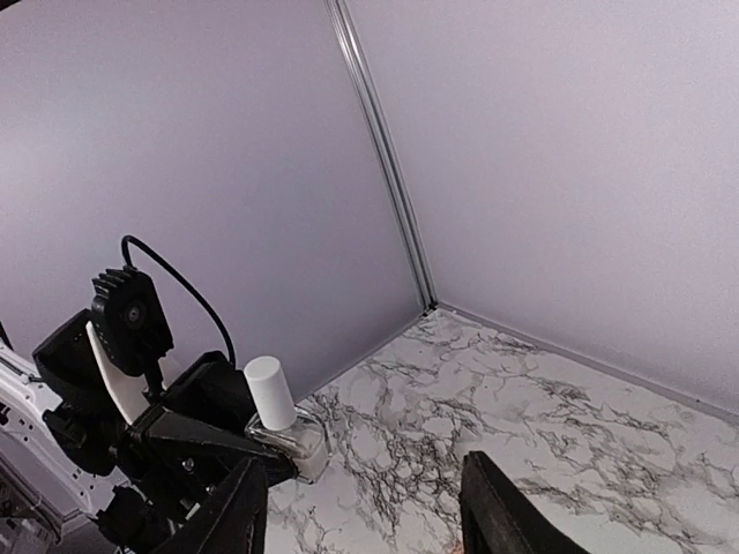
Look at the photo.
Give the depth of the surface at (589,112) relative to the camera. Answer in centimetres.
around 43.8 centimetres
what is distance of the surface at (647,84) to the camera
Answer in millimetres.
around 348 millimetres
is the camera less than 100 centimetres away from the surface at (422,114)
yes
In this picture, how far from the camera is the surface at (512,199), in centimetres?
around 63.3 centimetres
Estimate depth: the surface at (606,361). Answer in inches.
around 23.1 inches
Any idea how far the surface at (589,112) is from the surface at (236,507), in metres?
around 0.560 metres
